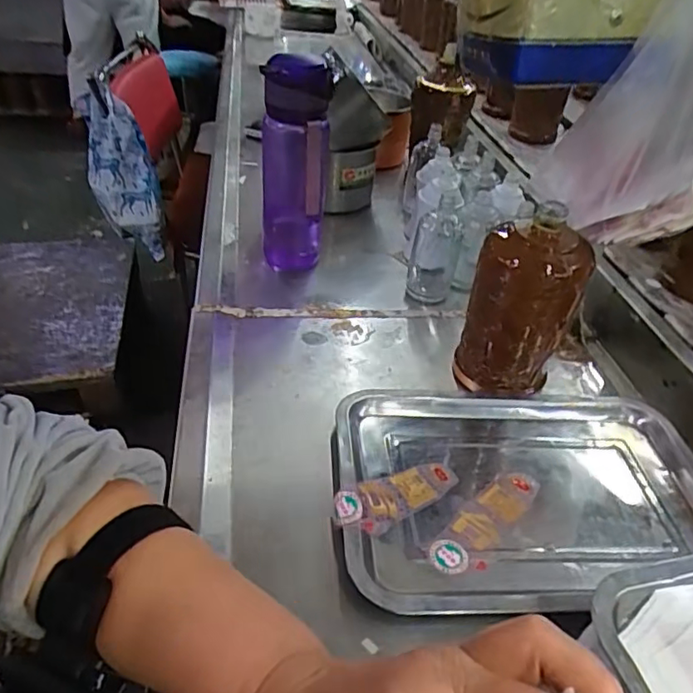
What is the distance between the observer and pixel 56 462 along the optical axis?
0.300 meters

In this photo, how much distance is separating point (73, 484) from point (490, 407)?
352 mm

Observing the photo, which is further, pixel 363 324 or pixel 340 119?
pixel 340 119

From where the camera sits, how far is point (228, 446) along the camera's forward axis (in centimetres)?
46.1

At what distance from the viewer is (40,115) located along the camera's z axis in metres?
2.374

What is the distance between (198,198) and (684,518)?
1188mm

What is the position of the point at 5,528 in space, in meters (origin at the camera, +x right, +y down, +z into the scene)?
(-0.166, 0.089, 0.275)

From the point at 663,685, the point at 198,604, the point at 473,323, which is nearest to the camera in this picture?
the point at 198,604

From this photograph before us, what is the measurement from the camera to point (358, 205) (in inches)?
31.38

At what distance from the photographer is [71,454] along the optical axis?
0.304 meters

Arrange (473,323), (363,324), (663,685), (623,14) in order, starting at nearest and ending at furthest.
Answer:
(663,685) → (623,14) → (473,323) → (363,324)

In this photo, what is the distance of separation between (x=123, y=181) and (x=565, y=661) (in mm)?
1056

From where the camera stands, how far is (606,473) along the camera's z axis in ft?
1.575

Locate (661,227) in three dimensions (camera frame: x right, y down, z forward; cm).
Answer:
(24.2, -9.1, 43.5)

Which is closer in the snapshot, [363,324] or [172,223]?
[363,324]

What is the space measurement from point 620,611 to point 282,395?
1.010 ft

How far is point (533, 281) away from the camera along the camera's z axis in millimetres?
463

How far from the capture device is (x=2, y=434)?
0.934ft

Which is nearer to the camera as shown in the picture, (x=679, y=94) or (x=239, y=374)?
(x=679, y=94)

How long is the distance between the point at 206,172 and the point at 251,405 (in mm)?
963

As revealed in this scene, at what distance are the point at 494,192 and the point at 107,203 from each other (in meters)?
0.739

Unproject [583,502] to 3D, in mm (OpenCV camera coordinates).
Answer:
(190, 125, 454)

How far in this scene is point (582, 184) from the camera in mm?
470
